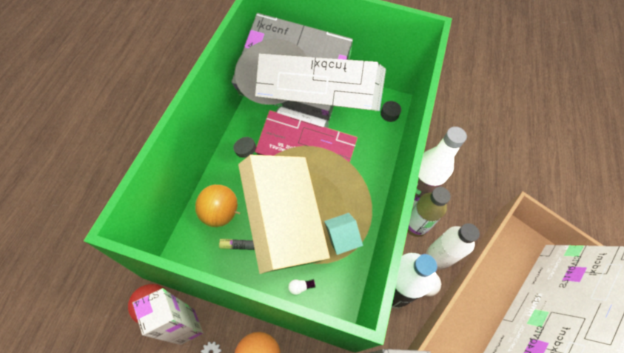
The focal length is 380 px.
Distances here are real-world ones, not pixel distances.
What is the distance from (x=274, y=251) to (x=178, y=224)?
29.0cm

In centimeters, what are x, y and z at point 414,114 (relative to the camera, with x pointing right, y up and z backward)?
(20.3, 12.4, -75.2)

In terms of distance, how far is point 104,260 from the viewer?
69.6cm

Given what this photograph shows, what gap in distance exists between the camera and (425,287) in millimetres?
561

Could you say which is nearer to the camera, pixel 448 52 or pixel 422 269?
pixel 422 269

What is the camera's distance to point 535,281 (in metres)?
0.675

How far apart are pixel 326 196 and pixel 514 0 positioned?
88.5 cm

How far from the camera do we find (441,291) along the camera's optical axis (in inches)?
27.60

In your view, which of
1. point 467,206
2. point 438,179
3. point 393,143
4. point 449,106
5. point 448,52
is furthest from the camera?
point 448,52

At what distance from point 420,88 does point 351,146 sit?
20.2 centimetres

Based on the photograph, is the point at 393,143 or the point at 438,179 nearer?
the point at 438,179

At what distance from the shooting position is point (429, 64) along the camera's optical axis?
0.751 metres

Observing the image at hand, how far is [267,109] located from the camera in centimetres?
86.9

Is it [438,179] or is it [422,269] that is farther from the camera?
[438,179]

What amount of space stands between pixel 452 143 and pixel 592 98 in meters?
0.615

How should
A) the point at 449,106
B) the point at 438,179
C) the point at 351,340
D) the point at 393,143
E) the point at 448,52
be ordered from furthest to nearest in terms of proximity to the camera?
1. the point at 448,52
2. the point at 449,106
3. the point at 393,143
4. the point at 438,179
5. the point at 351,340

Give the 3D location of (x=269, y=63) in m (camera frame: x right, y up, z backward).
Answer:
(-0.071, 0.187, -0.623)

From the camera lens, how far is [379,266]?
0.592 m

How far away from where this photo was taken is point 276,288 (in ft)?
2.250

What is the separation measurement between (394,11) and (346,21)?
0.345 feet

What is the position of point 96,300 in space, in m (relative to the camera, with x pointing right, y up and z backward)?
(-0.378, -0.218, -0.663)

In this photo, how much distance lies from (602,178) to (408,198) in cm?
58.0

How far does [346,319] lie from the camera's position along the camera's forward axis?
66.7 cm
